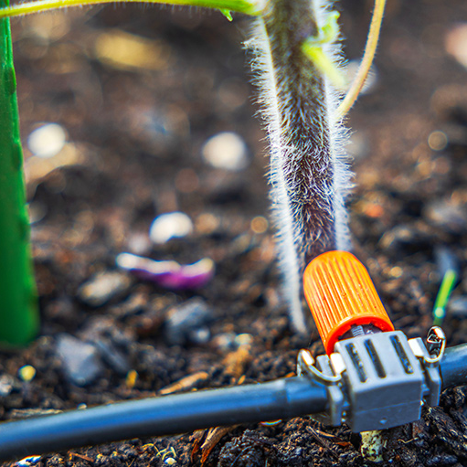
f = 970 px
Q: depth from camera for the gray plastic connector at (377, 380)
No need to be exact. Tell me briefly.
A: The camera is 6in from the gray plastic connector at (377, 380).
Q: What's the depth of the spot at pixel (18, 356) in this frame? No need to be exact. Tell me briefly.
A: Depth: 8in.
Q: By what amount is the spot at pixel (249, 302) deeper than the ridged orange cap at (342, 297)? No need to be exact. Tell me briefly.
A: My estimate is 2in.
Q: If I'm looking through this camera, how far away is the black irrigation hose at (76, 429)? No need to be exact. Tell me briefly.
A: 6in, roughly.
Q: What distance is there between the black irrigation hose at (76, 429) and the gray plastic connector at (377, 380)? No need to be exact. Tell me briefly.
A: They're about 2in apart.
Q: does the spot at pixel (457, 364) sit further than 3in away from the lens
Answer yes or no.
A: yes
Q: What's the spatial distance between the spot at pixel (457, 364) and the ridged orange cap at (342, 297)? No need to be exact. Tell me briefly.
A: roughly 1in
